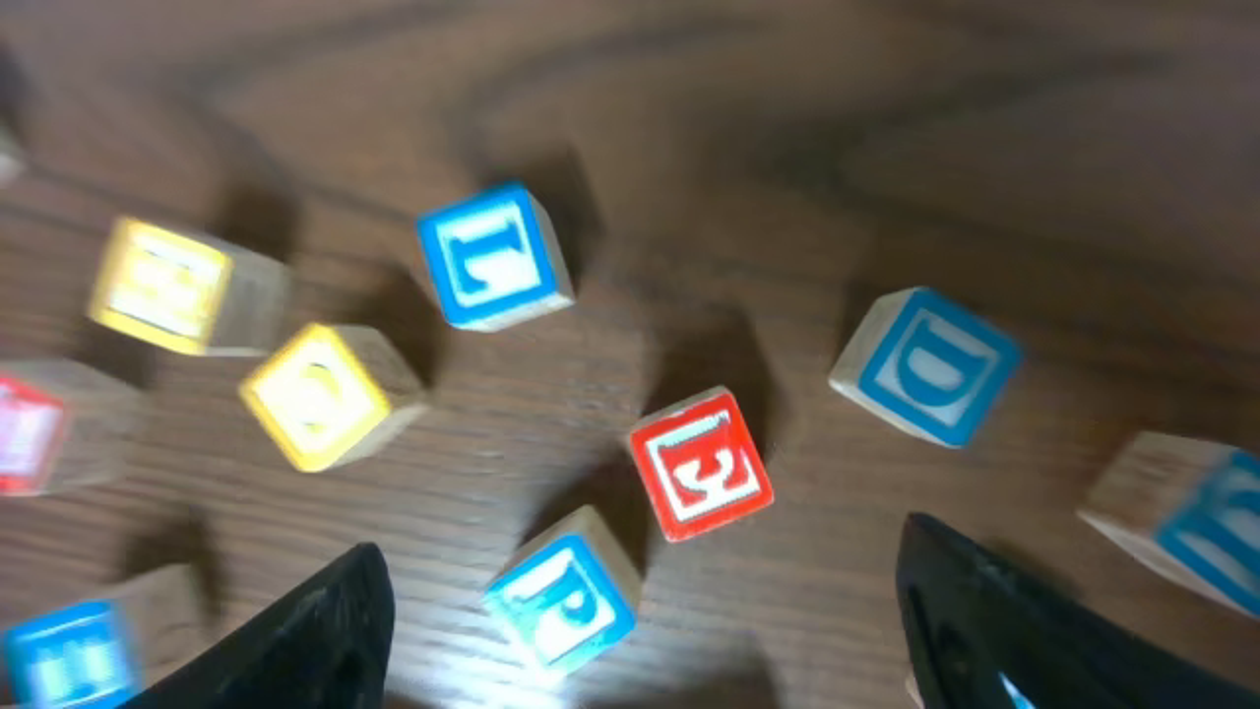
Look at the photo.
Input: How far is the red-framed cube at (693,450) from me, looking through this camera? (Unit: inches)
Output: Close to 6.3in.
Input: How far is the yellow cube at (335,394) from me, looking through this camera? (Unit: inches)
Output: Close to 6.6in.
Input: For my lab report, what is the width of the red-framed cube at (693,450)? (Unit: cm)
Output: It measures about 2.9cm.
